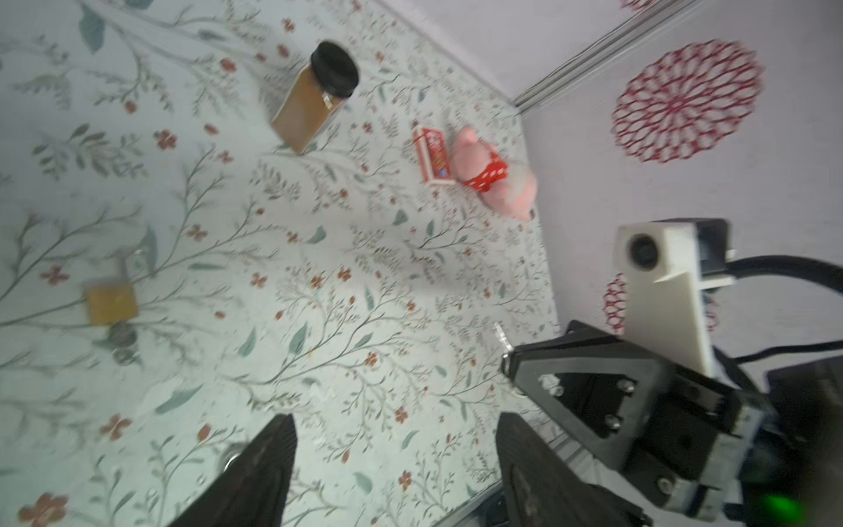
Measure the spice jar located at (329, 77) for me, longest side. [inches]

About 4.2 in

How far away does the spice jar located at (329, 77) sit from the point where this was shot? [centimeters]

About 25.4 cm

